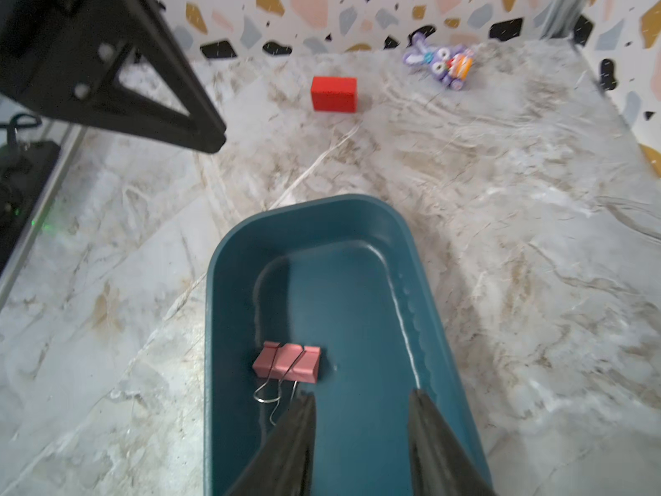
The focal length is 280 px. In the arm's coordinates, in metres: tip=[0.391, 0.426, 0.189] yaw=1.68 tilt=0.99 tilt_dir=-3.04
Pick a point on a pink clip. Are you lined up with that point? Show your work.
Pink clip: pixel (277, 357)
Spot straight below the gripper: (363, 413)
Error right in the image ≈ -0.073 m
Error up in the image ≈ 0.038 m
Image right, in the arm's axes = (cos(yaw), sin(yaw)) = (cos(1.68), sin(1.68)) = (-0.109, 0.994)
Image up, in the arm's axes = (-sin(yaw), cos(yaw)) = (-0.994, -0.109)
Move = error right × image right + error up × image up = -0.073 × (-0.109, 0.994) + 0.038 × (-0.994, -0.109) = (-0.030, -0.077) m
Goal = tip + move = (0.391, 0.426) + (-0.030, -0.077) = (0.361, 0.349) m
Distance to move = √((-0.030)² + (-0.077)²) = 0.083 m
Lined up (within 0.02 m)? 0.083 ≥ 0.02, so no
